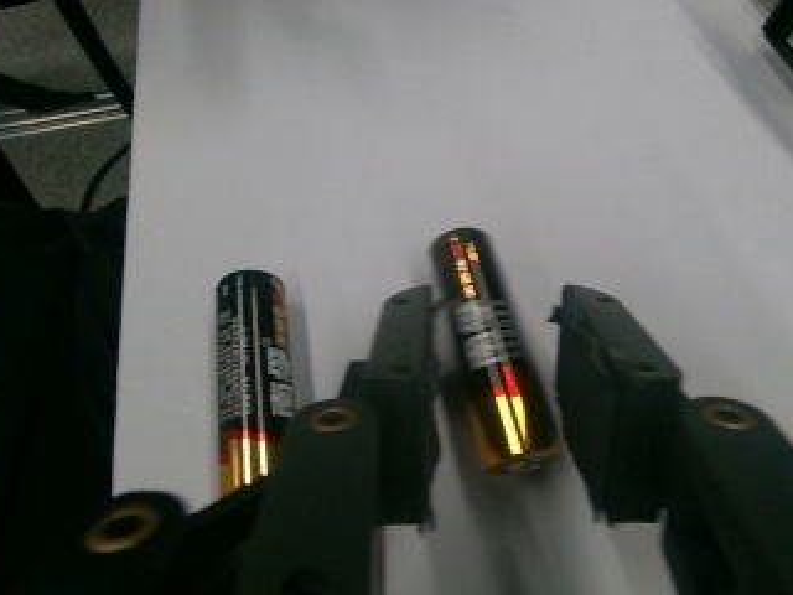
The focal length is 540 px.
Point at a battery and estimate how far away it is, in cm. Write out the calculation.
Pixel: (256, 390)
Edges: (220, 383), (292, 381)
Span in the image = √((292 - 220)² + (383 - 381)²) = 72 px
Actual span ≈ 1.3 cm
Distance from the camera = focal length × actual span / span in the image = 540 × 1.3 / 72 = 9.8 cm
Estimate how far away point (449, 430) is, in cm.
10.7
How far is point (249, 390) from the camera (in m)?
0.10
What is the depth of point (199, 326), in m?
0.12
